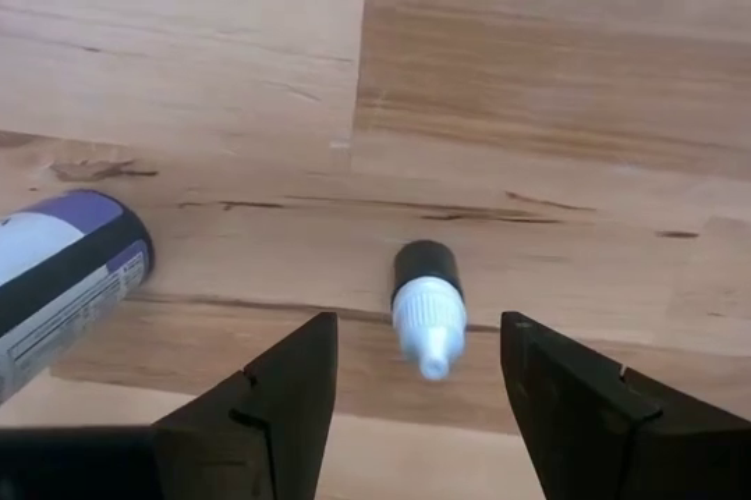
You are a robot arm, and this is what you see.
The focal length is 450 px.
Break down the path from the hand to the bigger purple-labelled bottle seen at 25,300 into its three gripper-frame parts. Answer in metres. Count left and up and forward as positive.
+0.084, +0.014, -0.012

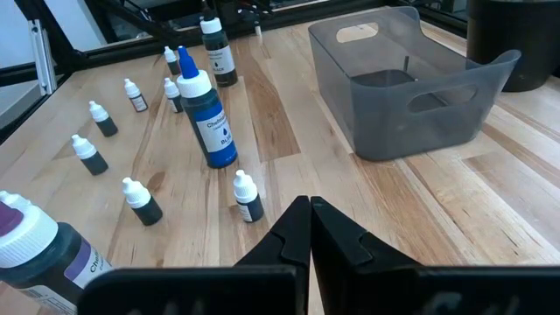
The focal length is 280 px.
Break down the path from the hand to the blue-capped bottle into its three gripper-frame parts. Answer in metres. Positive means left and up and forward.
+0.081, +0.000, +0.156

